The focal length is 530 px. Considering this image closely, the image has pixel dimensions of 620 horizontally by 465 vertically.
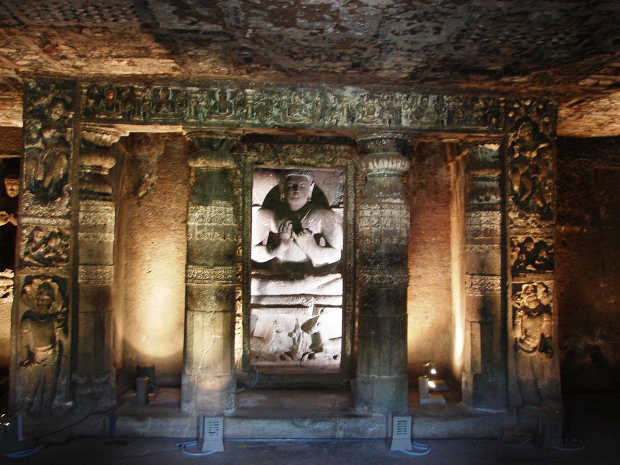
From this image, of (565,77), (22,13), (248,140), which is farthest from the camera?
(248,140)

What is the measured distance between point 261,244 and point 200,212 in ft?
4.96

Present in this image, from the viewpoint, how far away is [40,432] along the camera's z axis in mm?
5359

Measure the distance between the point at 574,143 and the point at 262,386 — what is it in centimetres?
565

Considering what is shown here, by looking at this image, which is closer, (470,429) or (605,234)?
(470,429)

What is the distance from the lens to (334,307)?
23.3 ft

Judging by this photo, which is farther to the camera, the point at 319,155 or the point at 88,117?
the point at 319,155

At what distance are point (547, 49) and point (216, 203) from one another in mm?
3513

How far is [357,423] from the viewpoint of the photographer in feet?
18.5

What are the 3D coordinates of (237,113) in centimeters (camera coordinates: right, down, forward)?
(-77, -127, 566)

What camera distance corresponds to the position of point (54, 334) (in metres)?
5.52

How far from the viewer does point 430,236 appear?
714 centimetres

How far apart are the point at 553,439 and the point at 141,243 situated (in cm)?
528

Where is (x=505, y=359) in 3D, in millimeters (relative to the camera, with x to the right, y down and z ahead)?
(2162, 1406, 5898)

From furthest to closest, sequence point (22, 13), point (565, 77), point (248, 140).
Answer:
1. point (248, 140)
2. point (565, 77)
3. point (22, 13)

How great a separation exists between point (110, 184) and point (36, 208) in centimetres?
82

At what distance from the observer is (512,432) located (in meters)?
5.64

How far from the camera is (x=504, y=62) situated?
4.94 meters

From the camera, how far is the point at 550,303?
592cm

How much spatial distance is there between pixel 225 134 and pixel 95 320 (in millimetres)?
2449

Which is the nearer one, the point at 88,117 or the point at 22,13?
the point at 22,13

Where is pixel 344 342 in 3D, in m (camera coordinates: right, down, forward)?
(0.45, 1.45, 7.00)

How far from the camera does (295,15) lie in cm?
404
